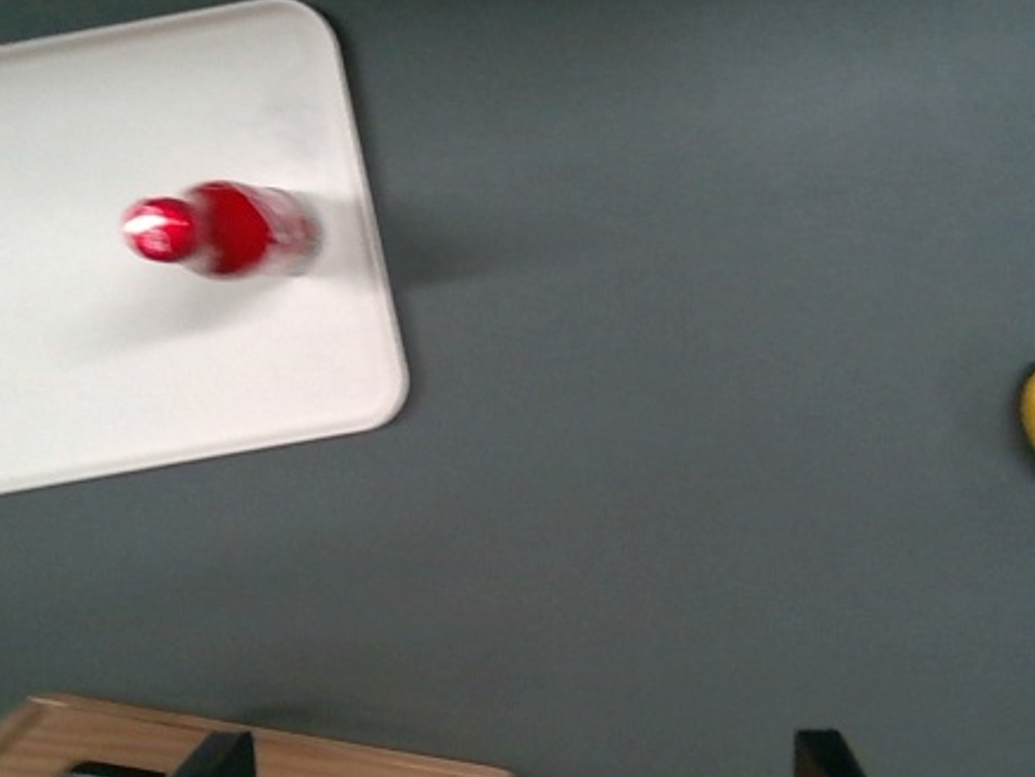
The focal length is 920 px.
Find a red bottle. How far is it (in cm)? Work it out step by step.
Position in the image: (226, 226)
Edge pixels: (221, 183), (221, 275)
Size in the image = 275 - 183 = 92 px
Physical size ~ 4.4 cm
Distance = focal length * physical size / size in the image = 920 * 4.4 / 92 = 44.0 cm
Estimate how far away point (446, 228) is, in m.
0.574
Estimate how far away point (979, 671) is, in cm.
64.8
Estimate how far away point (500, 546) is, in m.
0.618
